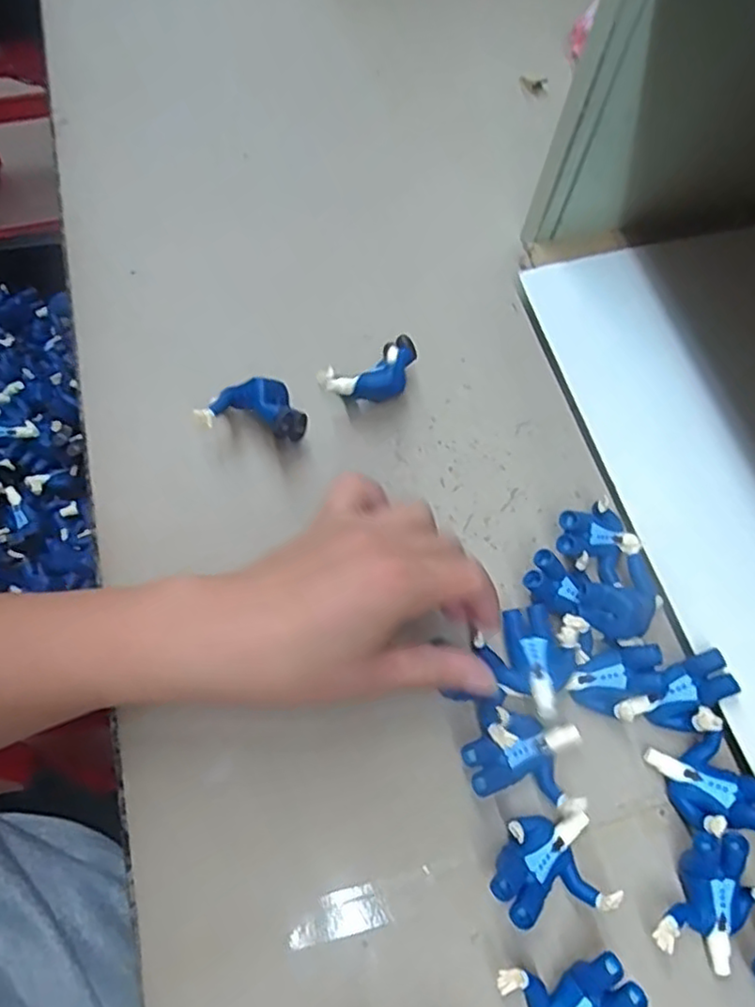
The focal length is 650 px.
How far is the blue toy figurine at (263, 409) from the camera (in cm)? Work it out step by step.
Edge pixels: (195, 410), (305, 434)
Actual size ≈ 6.3 cm
Size in the image = √((305 - 195)² + (434 - 410)²) = 113 px
Distance from the camera = focal length · actual size / size in the image = 650 · 6.3 / 113 = 36.2 cm
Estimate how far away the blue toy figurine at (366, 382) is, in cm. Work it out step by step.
Edge pixels: (322, 387), (414, 345)
Actual size ≈ 5.9 cm
Size in the image = √((414 - 322)² + (387 - 345)²) = 101 px
Distance from the camera = focal length · actual size / size in the image = 650 · 5.9 / 101 = 38.0 cm
